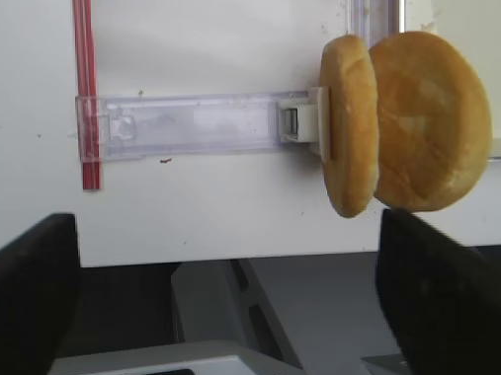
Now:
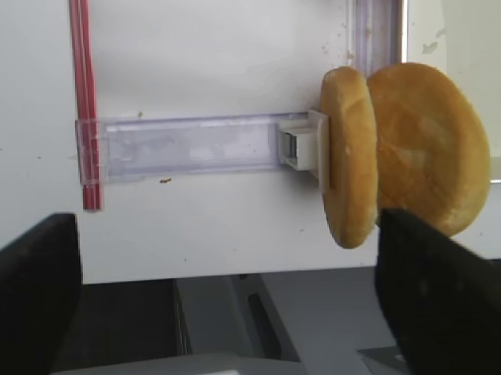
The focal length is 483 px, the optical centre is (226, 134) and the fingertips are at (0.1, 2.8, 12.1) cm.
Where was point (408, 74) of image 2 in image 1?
[407, 41]
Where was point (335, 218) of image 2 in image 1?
[336, 189]
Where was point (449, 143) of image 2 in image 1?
[449, 103]
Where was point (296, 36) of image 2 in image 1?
[296, 15]
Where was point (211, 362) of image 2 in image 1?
[212, 348]
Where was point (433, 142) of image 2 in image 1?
[433, 105]
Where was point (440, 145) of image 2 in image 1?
[440, 107]
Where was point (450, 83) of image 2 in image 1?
[448, 45]
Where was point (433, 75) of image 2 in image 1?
[431, 39]
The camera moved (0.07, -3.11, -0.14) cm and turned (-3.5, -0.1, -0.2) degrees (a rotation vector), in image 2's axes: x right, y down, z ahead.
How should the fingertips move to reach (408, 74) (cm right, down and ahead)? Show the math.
Same point in image 1: (407, 41)
Lens distortion: small
Without the rotation = (407, 41) rotated by (3.5, 0.1, 0.2) degrees = (411, 11)
Shift in y = 11 - 74 = -63 px
Pixels from centre = 11 - 134 = -123 px
Depth = (focal length * move down - pixels from centre * move ahead) / shift = (483 * (-3.11) - (-123) * (-0.14)) / (-63) = (-1502.13 - 17.22) / (-63) = -1519.35 / (-63) = 24.1 cm
Right of the camera = (x - centre x) * depth / focal length = (408 - 226) * 24.1 / 483 = 9.1 cm
Down from the camera = (y - centre y) * depth / focal length = (74 - 134) * 24.1 / 483 = -3.0 cm
Offset = (right, down, depth) - fingertips = (9.1, -3.0, 24.1) - (0.1, 2.8, 12.1) = (9.0, -5.8, 12.0) cm
Between the fingers? no
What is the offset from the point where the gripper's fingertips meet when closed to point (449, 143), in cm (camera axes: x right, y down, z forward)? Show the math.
Same point in image 1: (449, 103)
Lens distortion: small
Without the rotation = (449, 103) rotated by (3.5, 0.1, 0.2) degrees = (451, 74)
Shift in y = 74 - 143 = -69 px
Pixels from centre = 74 - 134 = -60 px
Depth = (focal length * move down - pixels from centre * move ahead) / shift = (483 * (-3.11) - (-60) * (-0.14)) / (-69) = (-1502.13 - 8.4) / (-69) = -1510.53 / (-69) = 21.9 cm
Right of the camera = (x - centre x) * depth / focal length = (449 - 226) * 21.9 / 483 = 10.1 cm
Down from the camera = (y - centre y) * depth / focal length = (143 - 134) * 21.9 / 483 = 0.4 cm
Offset = (right, down, depth) - fingertips = (10.1, 0.4, 21.9) - (0.1, 2.8, 12.1) = (10.0, -2.4, 9.8) cm
Between the fingers? no
